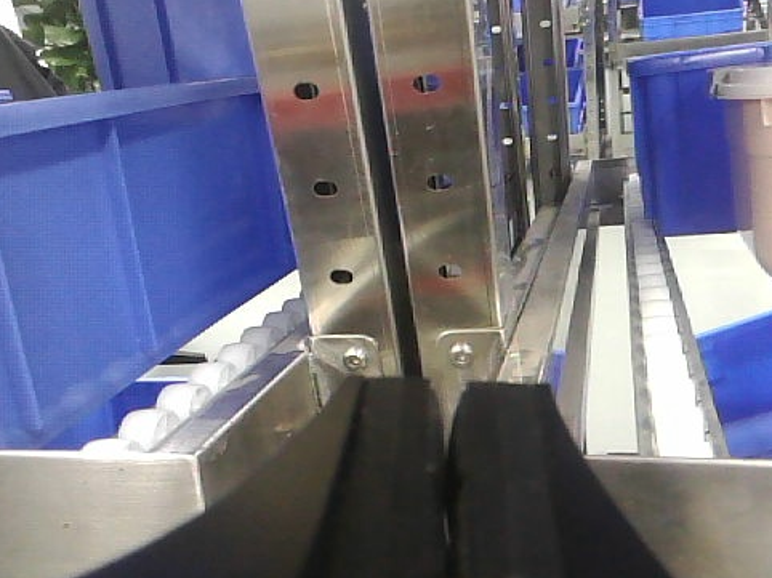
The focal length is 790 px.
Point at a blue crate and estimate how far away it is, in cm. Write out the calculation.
Pixel: (108, 221)
Endpoints: (86, 94), (119, 390)
Size in the image = √((119 − 86)² + (390 − 94)²) = 298 px
Physical size ≈ 16.9 cm
Depth = focal length × physical size / size in the image = 790 × 16.9 / 298 = 44.8 cm
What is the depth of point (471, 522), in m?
0.080
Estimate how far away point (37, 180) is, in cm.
38.4
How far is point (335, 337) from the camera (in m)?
0.429
